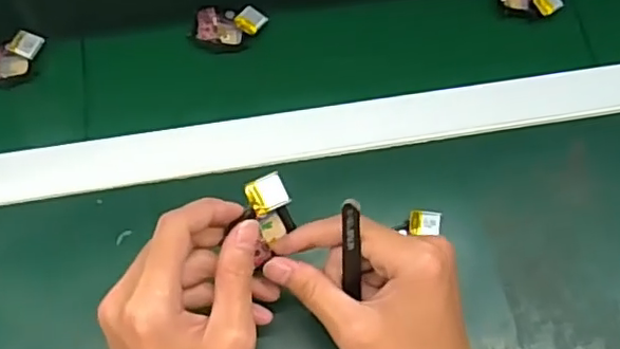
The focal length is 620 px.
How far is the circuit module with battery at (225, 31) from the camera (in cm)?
49.9
